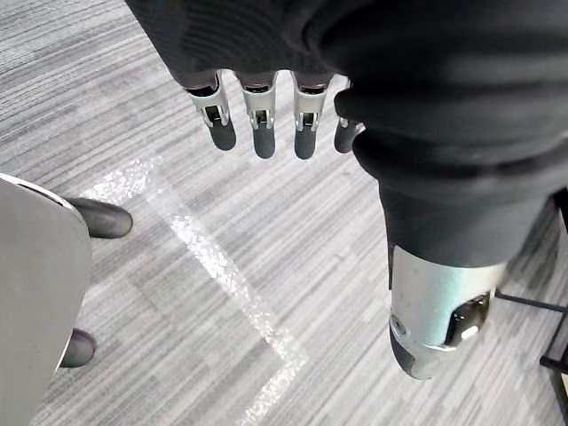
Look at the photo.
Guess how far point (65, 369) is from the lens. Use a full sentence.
Looking through the camera, point (65, 369) is about 49.1 centimetres away.
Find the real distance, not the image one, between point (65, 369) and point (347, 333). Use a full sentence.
Measured point to point, point (65, 369) and point (347, 333) are 64.9 centimetres apart.
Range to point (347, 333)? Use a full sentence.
The z-distance from the camera to point (347, 333) is 77.9 centimetres.
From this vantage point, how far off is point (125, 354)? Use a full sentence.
The range from the camera to point (125, 354) is 53.4 centimetres.
